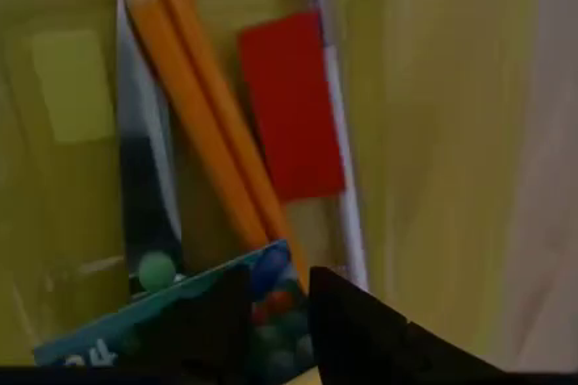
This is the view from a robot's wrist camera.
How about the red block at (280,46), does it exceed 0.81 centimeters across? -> yes
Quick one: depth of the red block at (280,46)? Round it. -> 10 centimeters
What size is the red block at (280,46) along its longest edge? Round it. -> 4 centimeters
